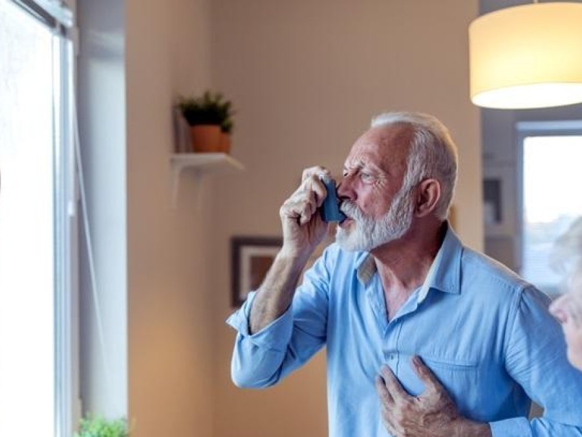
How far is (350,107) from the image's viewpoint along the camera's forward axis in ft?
9.65

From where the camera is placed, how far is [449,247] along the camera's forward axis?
1.25 meters

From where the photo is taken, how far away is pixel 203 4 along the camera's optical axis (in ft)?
9.23

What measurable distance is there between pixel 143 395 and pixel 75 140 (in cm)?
76

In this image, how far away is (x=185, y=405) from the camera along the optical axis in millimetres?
2463

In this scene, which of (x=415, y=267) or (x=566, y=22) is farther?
(x=566, y=22)

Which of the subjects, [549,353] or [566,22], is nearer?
[549,353]

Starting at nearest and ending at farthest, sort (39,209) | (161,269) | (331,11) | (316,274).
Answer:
(316,274)
(39,209)
(161,269)
(331,11)

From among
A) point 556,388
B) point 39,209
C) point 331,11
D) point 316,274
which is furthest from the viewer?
point 331,11

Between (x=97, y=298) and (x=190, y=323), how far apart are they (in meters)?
0.74

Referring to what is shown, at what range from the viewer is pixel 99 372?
1856 mm

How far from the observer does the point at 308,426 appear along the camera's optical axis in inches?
115

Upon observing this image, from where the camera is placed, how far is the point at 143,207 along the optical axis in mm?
1973

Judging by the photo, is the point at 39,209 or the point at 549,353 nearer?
the point at 549,353

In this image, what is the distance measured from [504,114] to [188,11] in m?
2.98

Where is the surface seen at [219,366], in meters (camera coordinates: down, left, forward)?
(0.64, 0.31, 2.97)

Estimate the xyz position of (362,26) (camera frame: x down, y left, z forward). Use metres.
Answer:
(-0.82, -0.30, 2.95)

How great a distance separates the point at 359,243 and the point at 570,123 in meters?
4.69

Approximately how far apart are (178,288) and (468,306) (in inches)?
53.7

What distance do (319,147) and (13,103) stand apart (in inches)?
62.9

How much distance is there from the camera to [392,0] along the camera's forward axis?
9.62ft

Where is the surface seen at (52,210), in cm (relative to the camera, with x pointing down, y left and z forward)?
(-2, 62, 175)

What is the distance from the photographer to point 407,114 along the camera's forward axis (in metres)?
1.26
